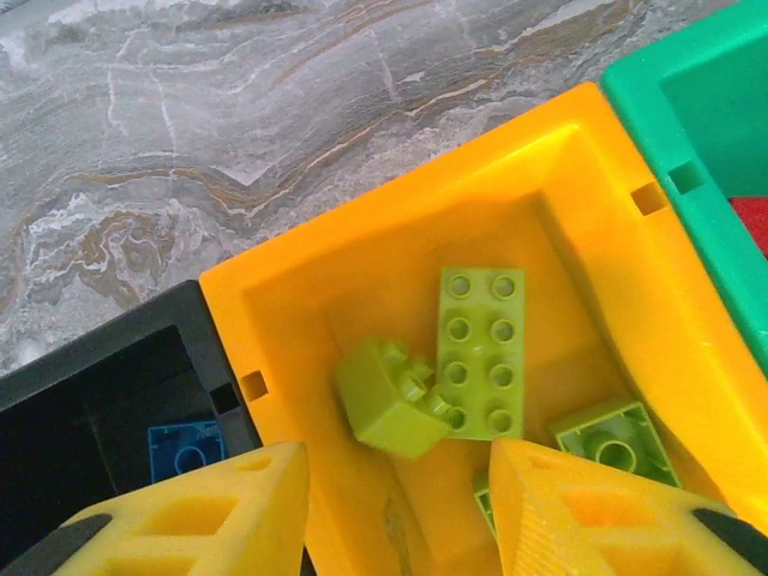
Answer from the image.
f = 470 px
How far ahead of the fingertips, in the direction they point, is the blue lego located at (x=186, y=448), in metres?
About 0.07 metres.

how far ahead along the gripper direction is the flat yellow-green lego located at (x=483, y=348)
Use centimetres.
It's 8 centimetres.

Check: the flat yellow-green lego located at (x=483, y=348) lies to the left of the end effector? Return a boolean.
false

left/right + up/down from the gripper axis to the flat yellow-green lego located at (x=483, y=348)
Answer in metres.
Go 0.03 metres to the right and 0.02 metres down.

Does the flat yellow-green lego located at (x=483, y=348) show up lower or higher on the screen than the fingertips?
The flat yellow-green lego located at (x=483, y=348) is higher in the 2D image.

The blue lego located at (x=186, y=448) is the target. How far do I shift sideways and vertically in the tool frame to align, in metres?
To line the gripper up with the blue lego located at (x=186, y=448) in its own frame, it should move 0.08 metres to the left and 0.07 metres down.

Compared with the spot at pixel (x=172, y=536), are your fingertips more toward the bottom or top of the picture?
The fingertips are nearer the top of the picture than the spot at pixel (x=172, y=536).

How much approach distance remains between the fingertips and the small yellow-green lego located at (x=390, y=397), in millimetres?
51 millimetres more.

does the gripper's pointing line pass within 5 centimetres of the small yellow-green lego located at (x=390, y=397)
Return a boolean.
true

